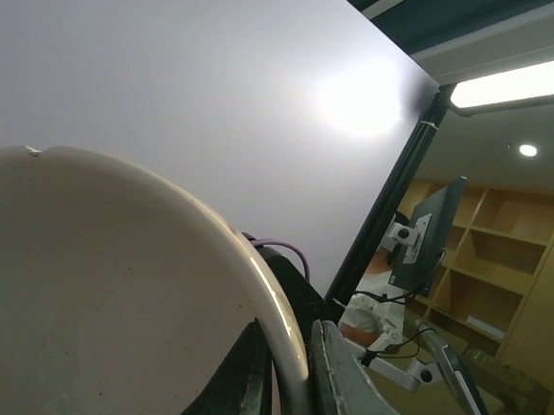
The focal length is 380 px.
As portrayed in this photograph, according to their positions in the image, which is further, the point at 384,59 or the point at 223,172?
the point at 384,59

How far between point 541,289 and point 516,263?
0.195 meters

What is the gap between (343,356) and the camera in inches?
2.80

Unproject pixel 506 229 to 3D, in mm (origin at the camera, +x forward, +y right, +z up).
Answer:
(2189, 1370, -129)

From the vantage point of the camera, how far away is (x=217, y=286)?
0.384ft

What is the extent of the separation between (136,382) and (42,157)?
0.264 ft

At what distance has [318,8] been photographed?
62.4cm

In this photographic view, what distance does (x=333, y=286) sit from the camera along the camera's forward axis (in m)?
0.705

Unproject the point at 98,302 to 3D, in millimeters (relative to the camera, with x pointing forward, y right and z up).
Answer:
(131, -63, -33)

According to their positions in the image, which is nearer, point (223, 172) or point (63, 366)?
point (63, 366)

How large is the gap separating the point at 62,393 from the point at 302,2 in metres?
0.643

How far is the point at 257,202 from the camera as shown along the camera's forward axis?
64.3 cm

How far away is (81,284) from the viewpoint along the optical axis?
0.426 feet

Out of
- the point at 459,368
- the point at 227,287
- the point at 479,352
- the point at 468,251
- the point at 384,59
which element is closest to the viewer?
the point at 227,287

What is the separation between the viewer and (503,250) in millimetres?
2141

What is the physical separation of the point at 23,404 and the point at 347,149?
2.038ft

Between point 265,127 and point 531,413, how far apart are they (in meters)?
1.767

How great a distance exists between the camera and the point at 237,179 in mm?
627

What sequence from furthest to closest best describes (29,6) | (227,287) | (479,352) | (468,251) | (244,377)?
(468,251), (479,352), (29,6), (227,287), (244,377)

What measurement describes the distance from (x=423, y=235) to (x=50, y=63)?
2.157 feet

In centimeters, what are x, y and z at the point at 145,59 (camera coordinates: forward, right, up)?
(55.7, -19.5, 22.0)

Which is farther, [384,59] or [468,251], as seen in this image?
[468,251]

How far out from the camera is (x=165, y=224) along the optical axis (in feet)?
0.373
